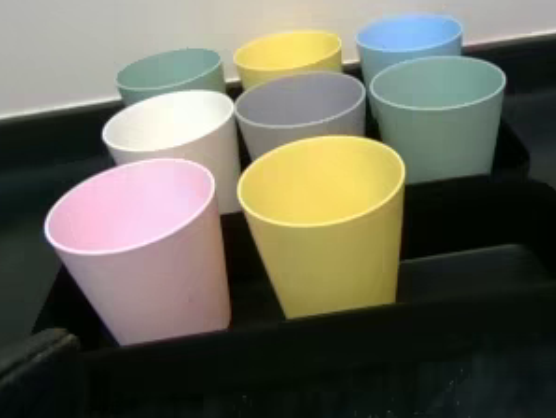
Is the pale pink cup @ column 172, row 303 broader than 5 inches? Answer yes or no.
no
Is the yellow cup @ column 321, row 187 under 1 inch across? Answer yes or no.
no
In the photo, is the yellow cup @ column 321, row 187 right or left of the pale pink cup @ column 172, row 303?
right
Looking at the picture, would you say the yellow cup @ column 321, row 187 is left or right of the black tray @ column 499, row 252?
left
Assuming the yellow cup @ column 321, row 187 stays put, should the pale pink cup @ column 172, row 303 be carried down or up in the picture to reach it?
up
